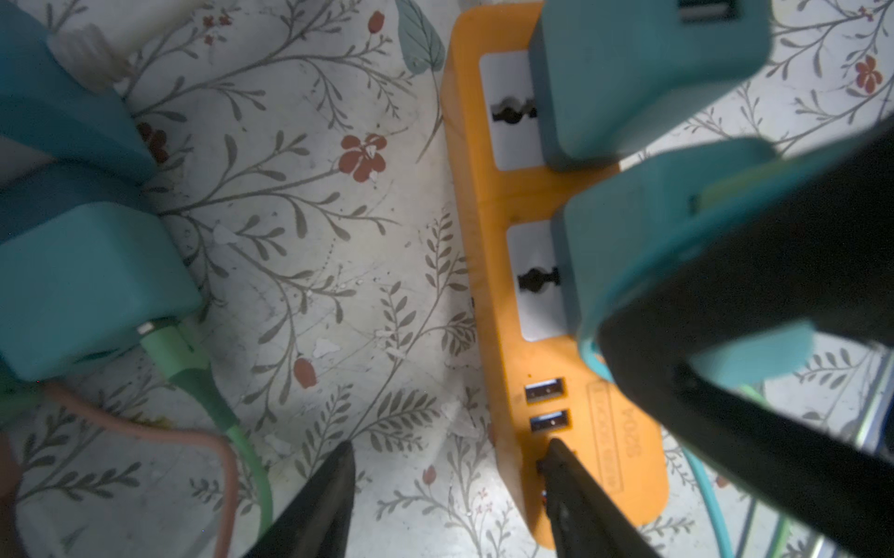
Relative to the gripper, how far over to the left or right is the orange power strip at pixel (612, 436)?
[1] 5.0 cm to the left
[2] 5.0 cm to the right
[2]

